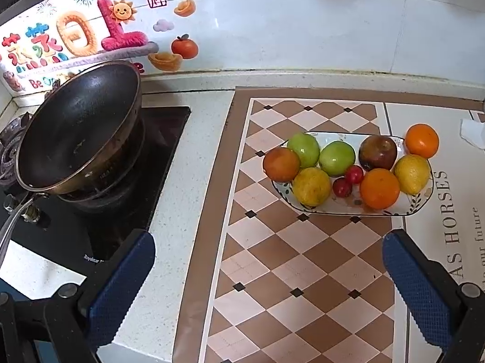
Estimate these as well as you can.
**i need the depth for the yellow lemon at (410, 169)
Use centimeters. A rough figure will do.**
39

**Farther one, the small round fruit at (281, 163) or the pan?**
pan

**How wide do my fingers need to spread to hold the small round fruit at (281, 163) in centimeters? A rough figure will do.**
6

